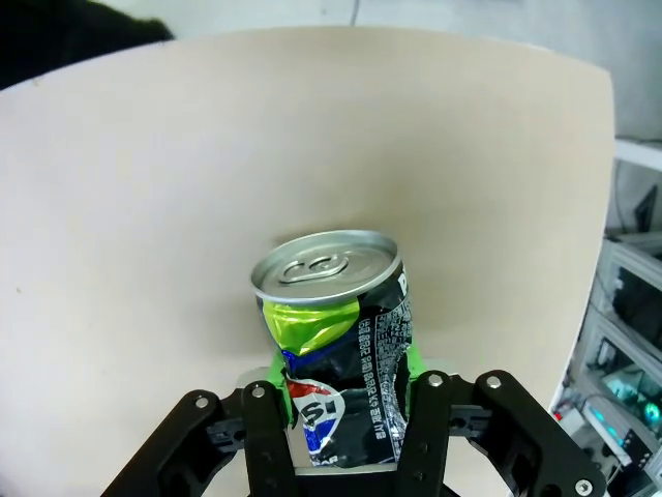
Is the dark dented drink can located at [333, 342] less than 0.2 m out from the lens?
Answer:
yes
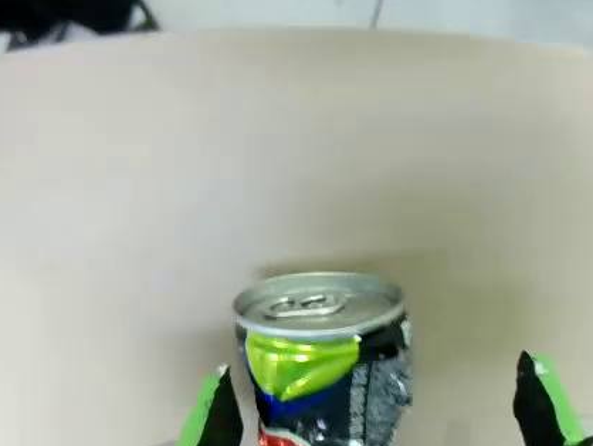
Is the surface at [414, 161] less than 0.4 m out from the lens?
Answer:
yes
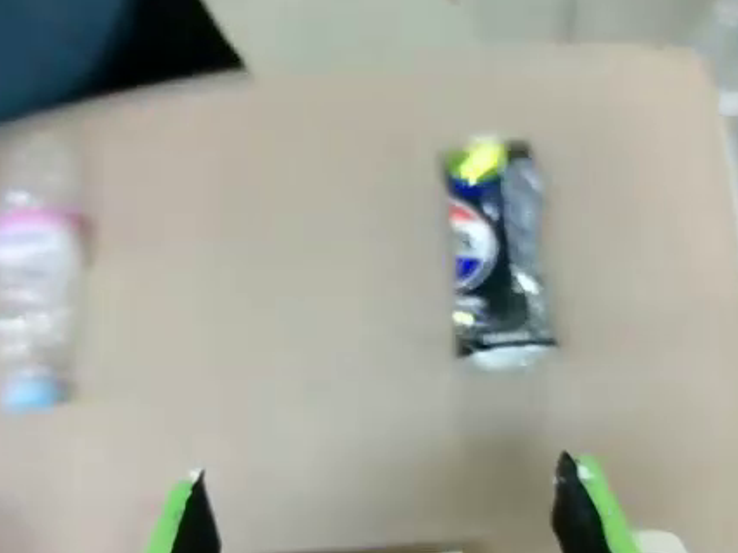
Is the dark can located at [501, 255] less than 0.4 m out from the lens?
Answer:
yes
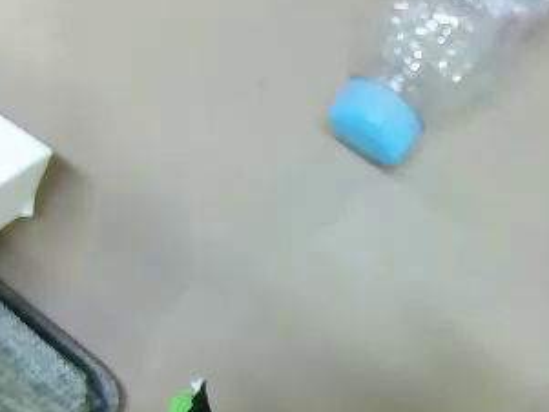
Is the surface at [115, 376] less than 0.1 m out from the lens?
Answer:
no
